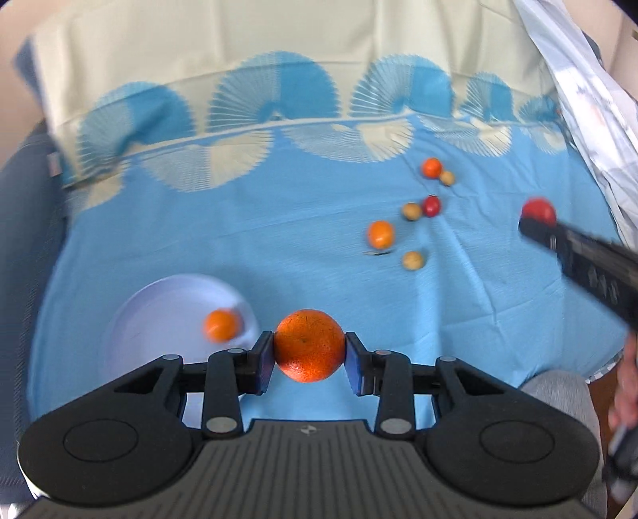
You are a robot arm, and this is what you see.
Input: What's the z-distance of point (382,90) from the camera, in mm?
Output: 551 mm
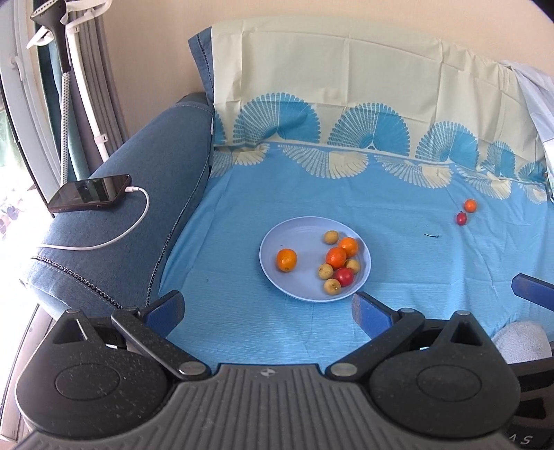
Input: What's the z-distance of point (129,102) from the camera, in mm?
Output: 863 mm
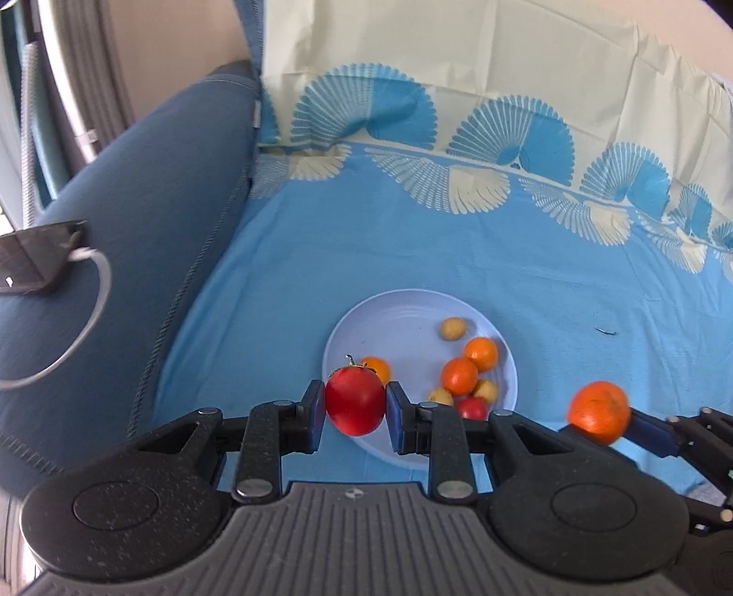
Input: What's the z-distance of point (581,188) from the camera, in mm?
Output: 566 mm
